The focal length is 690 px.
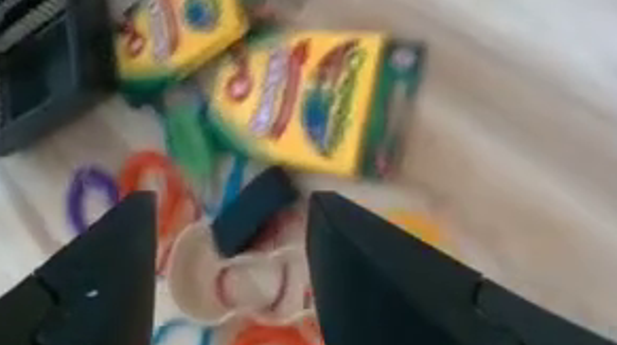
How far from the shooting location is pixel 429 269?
0.08 meters

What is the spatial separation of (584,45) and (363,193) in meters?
0.12

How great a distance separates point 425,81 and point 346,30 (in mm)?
52

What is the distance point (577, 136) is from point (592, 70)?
0.03 metres

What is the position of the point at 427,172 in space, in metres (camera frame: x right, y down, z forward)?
(0.053, -0.001, 0.337)

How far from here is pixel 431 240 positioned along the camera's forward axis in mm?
333

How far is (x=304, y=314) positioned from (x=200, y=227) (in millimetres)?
79

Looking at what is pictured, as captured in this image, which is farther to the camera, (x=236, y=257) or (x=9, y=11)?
(x=9, y=11)

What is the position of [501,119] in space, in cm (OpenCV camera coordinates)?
(8.2, -2.4, 32.3)

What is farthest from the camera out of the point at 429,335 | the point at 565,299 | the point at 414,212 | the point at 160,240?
the point at 160,240

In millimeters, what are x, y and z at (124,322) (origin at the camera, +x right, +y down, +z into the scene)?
(-20, 16, 75)

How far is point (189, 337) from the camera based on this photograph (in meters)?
0.40

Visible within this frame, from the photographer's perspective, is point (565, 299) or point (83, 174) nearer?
point (565, 299)

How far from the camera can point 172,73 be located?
40.2cm

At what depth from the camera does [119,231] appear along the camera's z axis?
8.7 cm

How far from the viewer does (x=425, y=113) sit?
341 mm

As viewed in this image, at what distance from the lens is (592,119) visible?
1.002ft

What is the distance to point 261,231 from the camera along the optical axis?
1.220 ft

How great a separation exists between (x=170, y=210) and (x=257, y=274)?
7.0 centimetres

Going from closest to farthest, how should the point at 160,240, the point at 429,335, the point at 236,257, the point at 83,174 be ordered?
1. the point at 429,335
2. the point at 236,257
3. the point at 160,240
4. the point at 83,174

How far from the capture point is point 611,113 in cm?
30.2

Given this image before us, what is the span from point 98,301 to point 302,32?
32.4 cm

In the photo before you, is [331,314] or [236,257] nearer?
[331,314]
